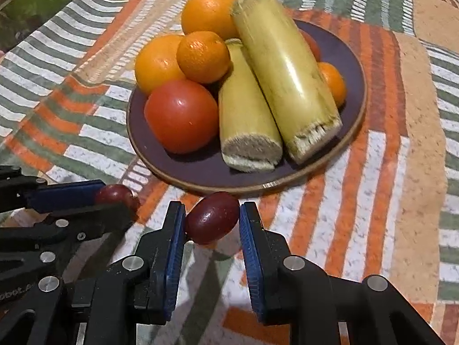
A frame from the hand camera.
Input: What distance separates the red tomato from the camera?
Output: approximately 16.8cm
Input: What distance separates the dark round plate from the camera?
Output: approximately 18.5cm
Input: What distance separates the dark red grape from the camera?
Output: approximately 16.2cm
